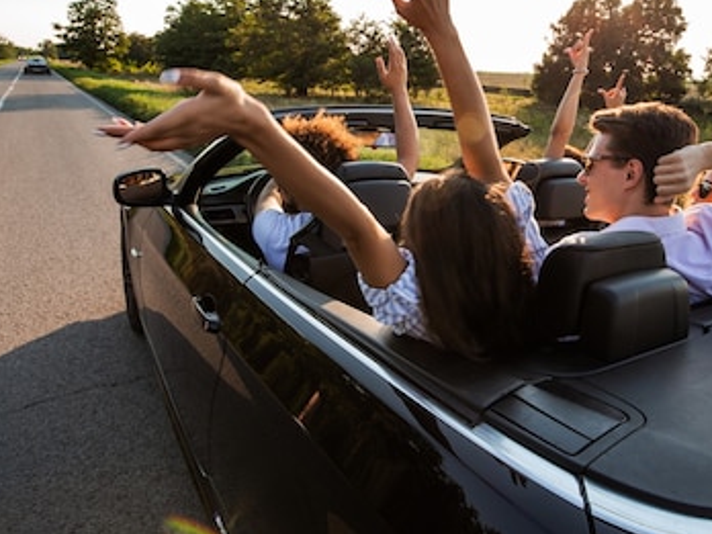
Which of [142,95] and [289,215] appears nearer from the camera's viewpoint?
[289,215]

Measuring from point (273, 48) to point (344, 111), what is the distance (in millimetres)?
30907

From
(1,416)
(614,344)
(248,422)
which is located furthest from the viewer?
(1,416)

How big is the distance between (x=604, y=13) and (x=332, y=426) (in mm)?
51936

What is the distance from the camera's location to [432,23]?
1841 mm

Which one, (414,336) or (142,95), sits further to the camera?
(142,95)

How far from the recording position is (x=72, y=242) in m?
6.21

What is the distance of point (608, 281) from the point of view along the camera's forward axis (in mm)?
1294

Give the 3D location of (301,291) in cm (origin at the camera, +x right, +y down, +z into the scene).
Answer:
(-15, 7, 179)

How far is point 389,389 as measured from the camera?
1.29 metres

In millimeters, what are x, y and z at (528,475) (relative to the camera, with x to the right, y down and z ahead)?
(279, 333, 985)

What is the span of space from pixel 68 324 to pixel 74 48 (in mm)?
82095

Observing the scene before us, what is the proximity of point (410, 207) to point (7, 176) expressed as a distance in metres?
9.78

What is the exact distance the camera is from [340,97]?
34636mm

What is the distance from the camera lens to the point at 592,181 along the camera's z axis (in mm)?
1947

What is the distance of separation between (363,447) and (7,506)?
2086 mm

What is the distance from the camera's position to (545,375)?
1.25 meters

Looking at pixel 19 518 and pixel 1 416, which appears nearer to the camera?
pixel 19 518

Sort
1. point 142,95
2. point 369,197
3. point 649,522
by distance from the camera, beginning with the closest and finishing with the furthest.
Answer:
point 649,522 → point 369,197 → point 142,95

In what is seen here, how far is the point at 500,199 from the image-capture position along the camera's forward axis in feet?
4.65

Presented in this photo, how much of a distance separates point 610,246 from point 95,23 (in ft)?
276

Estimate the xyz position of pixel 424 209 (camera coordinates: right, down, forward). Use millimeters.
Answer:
(162, -135, 1416)

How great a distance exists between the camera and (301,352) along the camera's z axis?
1.61 m
